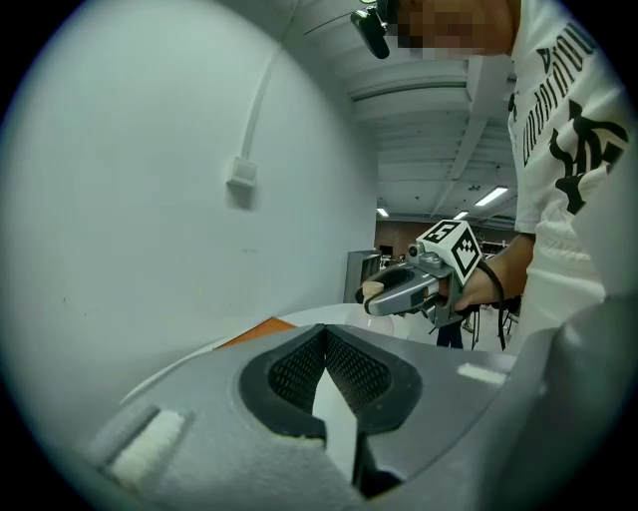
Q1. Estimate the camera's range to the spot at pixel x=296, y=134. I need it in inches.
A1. I'd estimate 25.5 in.

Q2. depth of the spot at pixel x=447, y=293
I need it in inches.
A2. Roughly 7.2 in from the viewpoint.

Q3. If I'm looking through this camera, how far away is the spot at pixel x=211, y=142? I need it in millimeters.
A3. Somewhere near 356 mm.

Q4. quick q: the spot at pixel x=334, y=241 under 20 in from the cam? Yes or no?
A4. No

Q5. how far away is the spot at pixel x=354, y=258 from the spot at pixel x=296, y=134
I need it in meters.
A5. Estimated: 1.039 m.

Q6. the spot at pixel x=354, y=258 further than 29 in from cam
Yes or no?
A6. Yes

